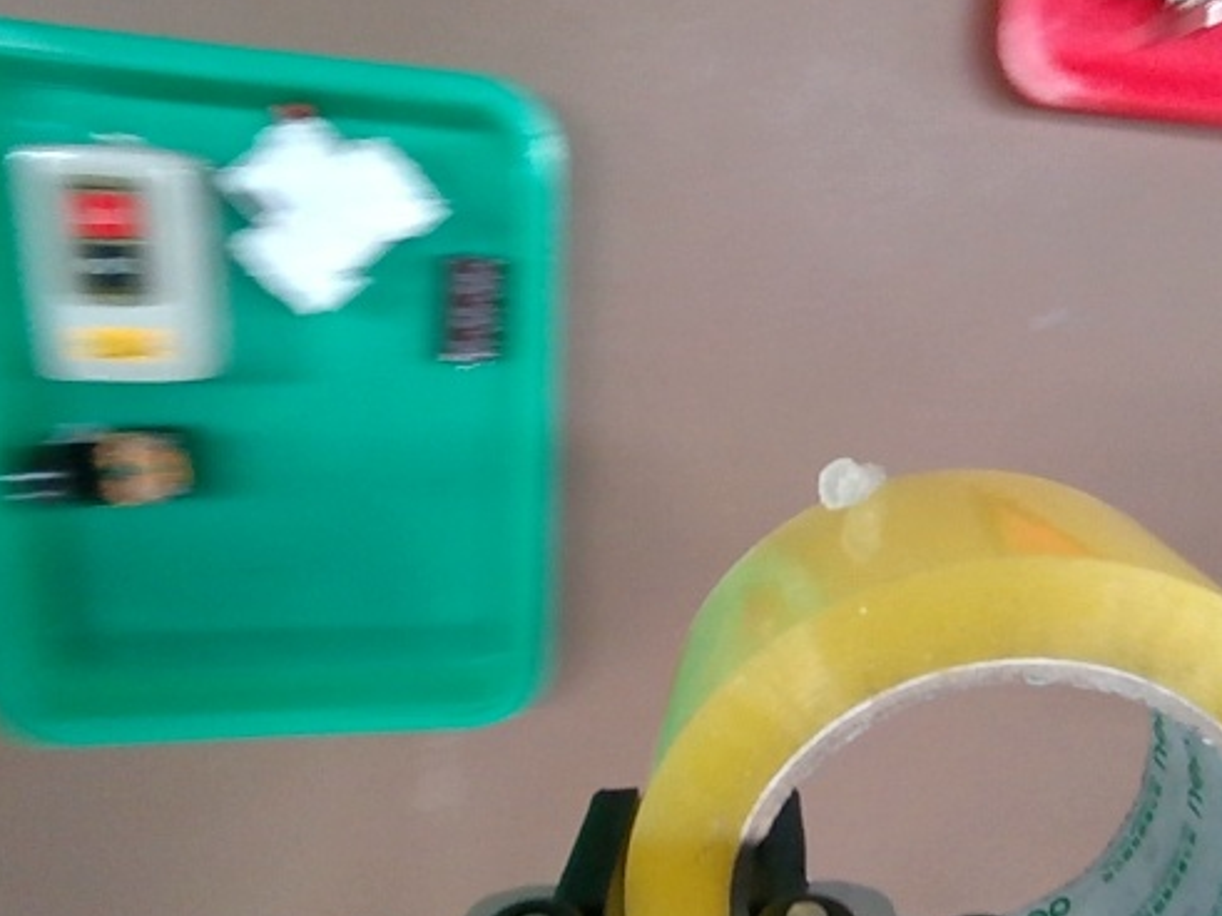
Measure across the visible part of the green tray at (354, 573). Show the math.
Actual size ≈ 33.2 cm
Opposite edges: (258, 51), (258, 733)
Apparent size = 733 - 51 = 682 px
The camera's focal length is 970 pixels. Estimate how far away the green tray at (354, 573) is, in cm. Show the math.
Distance from the camera = focal length * actual size / apparent size = 970 * 33.2 / 682 = 47.2 cm
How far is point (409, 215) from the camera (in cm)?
44.5
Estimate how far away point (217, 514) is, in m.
0.489
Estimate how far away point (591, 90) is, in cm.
47.9
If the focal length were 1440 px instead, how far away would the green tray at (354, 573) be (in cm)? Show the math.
Distance from the camera = focal length * actual size / apparent size = 1440 * 33.2 / 682 = 70.1 cm
